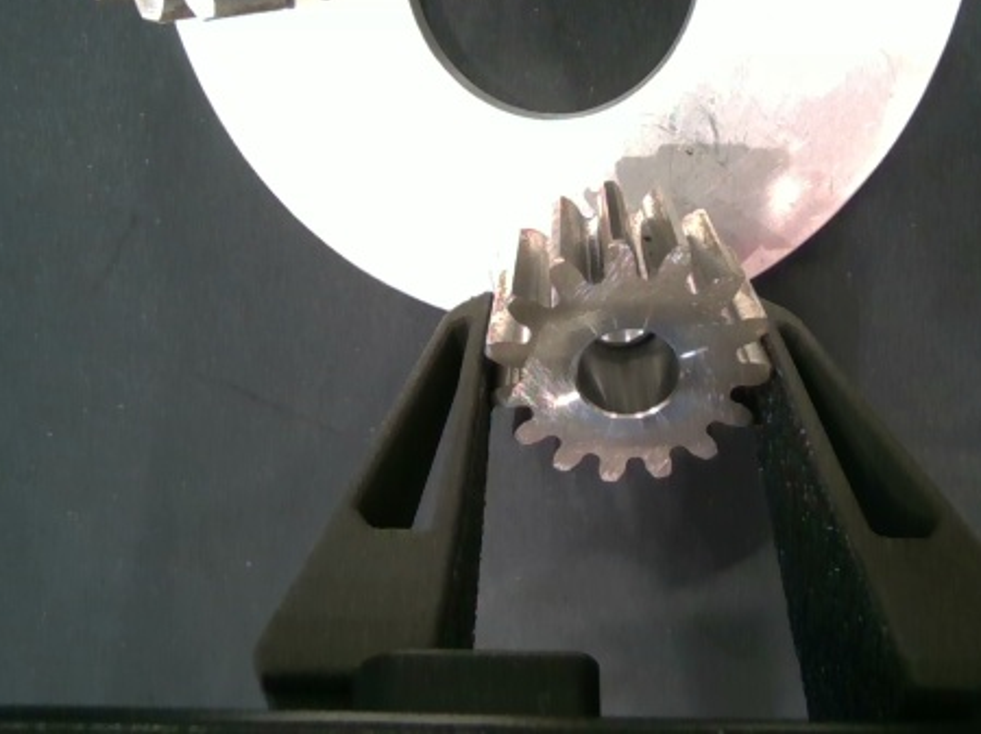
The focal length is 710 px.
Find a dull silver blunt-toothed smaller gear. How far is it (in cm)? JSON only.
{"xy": [628, 316], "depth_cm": 10.3}
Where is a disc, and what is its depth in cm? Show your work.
Position in the image: (415, 170)
Edge pixels: (227, 128), (901, 128)
Size in pixels = 901 - 227 = 674 px
Actual size ~ 12.7 cm
Distance from the camera = focal length * actual size / size in pixels = 710 * 12.7 / 674 = 13.4 cm
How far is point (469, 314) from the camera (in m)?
0.118
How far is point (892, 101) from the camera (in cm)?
12.6
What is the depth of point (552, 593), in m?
0.199
